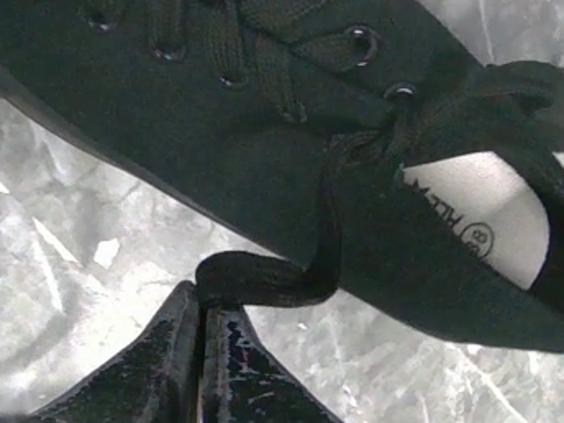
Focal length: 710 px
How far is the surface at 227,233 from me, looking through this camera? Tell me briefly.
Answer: In this image, the depth of the surface at 227,233 is roughly 220 mm.
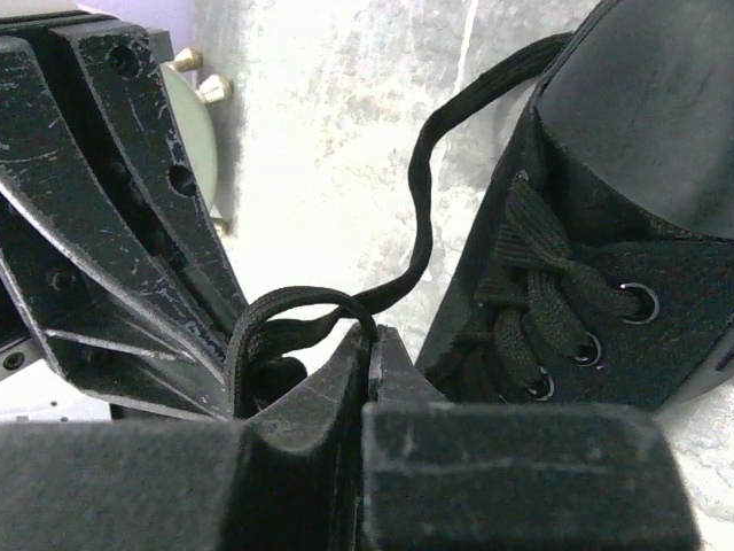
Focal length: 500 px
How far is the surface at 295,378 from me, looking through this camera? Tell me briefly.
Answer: In this image, the depth of the surface at 295,378 is roughly 138 mm.
